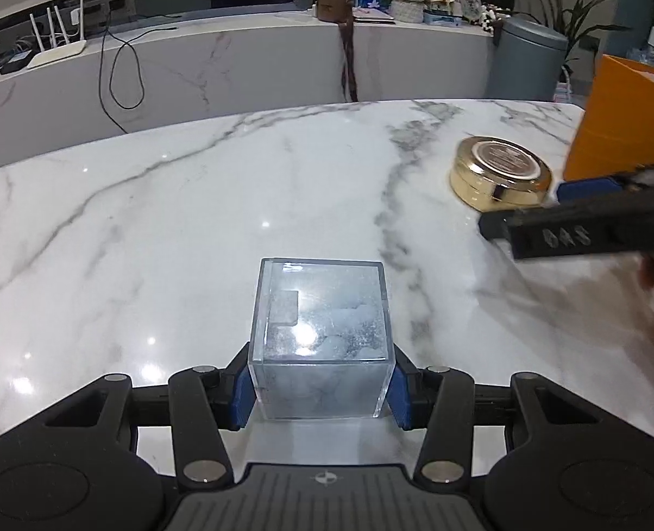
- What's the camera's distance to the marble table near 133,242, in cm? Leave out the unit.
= 22.3
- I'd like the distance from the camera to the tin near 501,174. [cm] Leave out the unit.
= 24.4
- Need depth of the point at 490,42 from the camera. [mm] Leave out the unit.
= 1227
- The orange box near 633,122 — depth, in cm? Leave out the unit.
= 21.9
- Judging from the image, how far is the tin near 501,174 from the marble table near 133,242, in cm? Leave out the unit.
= 23.5
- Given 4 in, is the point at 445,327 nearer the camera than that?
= No.
